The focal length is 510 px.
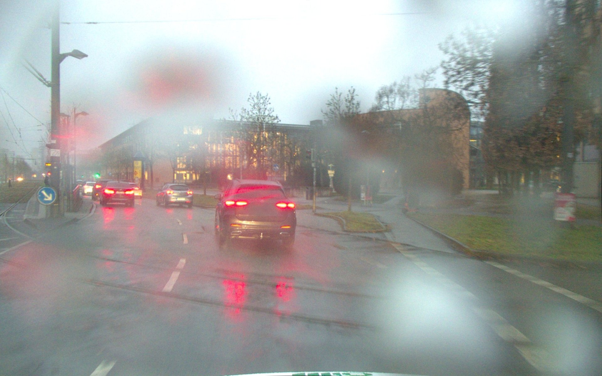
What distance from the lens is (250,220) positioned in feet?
37.5

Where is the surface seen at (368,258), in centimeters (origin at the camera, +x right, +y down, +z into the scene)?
(133, 150, 1079)

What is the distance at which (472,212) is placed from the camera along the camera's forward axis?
75.2 ft

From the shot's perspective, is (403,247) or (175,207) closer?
(403,247)

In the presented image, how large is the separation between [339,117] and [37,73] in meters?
13.5

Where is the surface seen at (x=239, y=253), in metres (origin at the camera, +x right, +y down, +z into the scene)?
(-1.49, 1.45, 11.24)

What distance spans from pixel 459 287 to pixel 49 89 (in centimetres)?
1637

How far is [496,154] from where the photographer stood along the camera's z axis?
24.2m

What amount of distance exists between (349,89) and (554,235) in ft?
46.9

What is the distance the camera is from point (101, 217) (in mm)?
18897

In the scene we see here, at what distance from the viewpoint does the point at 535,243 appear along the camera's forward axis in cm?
1210

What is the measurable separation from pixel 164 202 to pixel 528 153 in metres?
20.9

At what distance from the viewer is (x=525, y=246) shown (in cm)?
1177

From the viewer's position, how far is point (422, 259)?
418 inches

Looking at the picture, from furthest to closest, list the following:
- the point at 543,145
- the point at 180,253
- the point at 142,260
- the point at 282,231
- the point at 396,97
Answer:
the point at 396,97 > the point at 543,145 > the point at 282,231 > the point at 180,253 > the point at 142,260

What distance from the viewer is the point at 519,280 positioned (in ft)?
26.6

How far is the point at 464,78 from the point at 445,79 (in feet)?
2.13

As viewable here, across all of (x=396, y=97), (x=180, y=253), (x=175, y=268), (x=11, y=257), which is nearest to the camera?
(x=175, y=268)

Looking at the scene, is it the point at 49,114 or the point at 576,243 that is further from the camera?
the point at 49,114

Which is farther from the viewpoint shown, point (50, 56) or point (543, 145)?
point (543, 145)

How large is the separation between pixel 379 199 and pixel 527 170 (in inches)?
605

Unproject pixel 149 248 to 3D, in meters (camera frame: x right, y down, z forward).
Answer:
(-3.54, 1.38, 11.49)

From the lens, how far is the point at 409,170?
3945 centimetres
